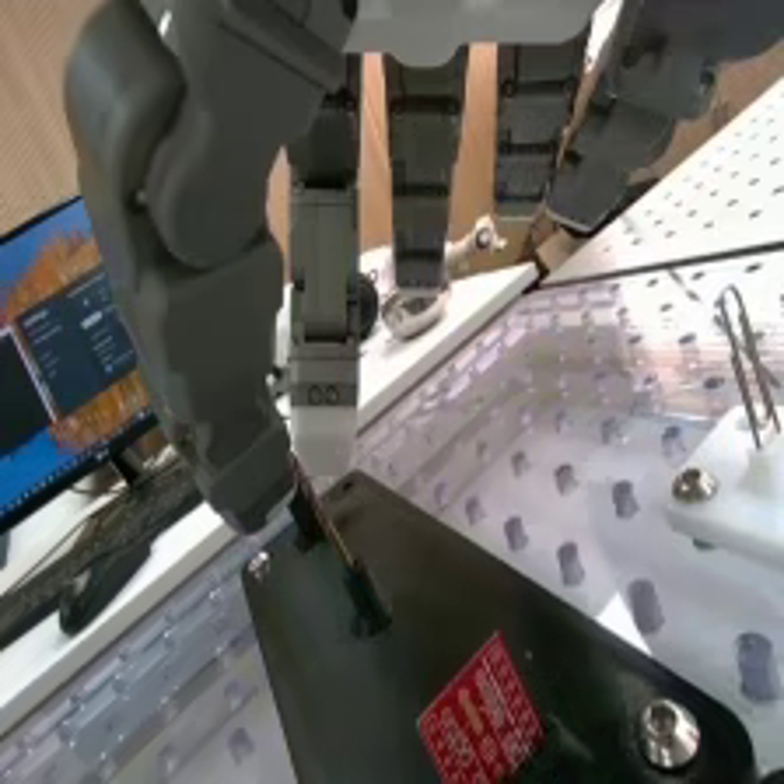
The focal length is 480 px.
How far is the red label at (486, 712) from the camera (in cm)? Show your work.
True size ≈ 2.0 cm
Opposite edges: (425, 743), (525, 693)
Size in pixels = √((525 − 425)² + (743 − 693)²) = 112 px
Distance = focal length × true size ÷ size in pixels = 480 × 2.0 ÷ 112 = 8.6 cm
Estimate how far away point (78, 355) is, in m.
0.802
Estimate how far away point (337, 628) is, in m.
0.152
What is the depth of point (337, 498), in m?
0.230
